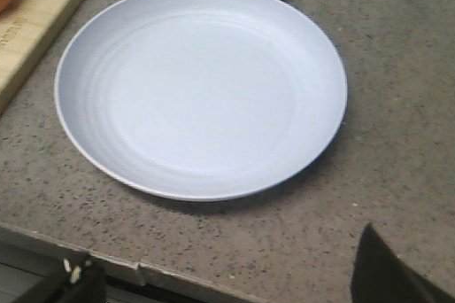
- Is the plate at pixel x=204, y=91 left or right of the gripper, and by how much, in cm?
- 1.7 centimetres to the left
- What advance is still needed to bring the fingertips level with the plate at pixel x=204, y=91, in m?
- about 0.270 metres
